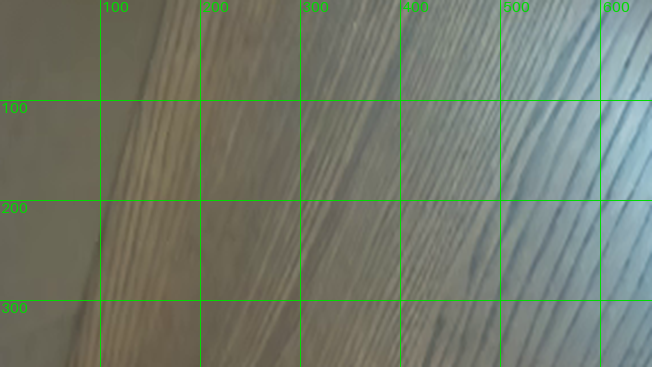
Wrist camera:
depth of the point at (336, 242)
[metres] 0.451
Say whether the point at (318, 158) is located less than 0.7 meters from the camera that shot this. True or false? True.
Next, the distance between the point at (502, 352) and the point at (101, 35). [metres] 0.306
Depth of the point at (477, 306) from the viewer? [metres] 0.407
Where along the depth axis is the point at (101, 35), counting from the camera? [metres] 0.467
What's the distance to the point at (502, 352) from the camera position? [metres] 0.403
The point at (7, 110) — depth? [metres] 0.437
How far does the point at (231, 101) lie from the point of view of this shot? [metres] 0.479
